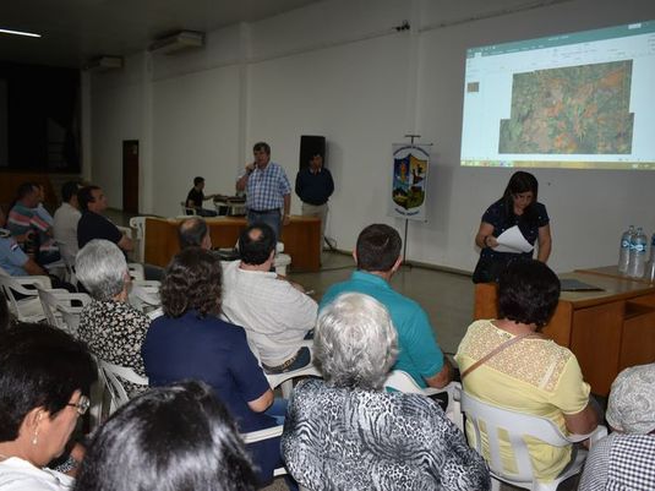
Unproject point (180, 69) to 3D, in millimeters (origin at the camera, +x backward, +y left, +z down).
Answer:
(-12897, 3220, -3863)

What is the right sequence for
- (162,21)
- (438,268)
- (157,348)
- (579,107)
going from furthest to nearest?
(162,21) → (438,268) → (579,107) → (157,348)

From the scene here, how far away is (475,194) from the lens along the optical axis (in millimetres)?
7432

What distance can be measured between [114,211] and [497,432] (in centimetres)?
1528

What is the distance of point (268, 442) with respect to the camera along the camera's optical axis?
2.05 meters

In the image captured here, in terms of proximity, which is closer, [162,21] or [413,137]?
[413,137]

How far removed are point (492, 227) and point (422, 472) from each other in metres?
2.65

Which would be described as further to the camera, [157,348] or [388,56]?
[388,56]

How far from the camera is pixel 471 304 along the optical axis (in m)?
6.02

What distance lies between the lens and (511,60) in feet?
22.3

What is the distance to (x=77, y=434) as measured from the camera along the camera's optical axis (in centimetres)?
186

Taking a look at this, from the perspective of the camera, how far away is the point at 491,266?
3.82 m

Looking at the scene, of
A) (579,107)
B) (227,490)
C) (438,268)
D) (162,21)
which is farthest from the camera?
(162,21)

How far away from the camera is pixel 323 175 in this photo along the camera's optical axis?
8610mm

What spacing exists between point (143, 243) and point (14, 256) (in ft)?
12.6

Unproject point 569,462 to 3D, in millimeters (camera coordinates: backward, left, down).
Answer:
(-1989, -811, 725)

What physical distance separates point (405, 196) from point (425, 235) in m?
0.64

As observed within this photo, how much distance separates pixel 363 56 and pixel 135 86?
795cm

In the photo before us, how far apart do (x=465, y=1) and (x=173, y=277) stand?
657cm

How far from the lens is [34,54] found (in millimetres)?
14948

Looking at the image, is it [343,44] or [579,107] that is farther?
[343,44]

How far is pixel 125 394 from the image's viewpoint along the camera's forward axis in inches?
85.1

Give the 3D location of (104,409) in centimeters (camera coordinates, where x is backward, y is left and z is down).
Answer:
(-285, 108, 80)
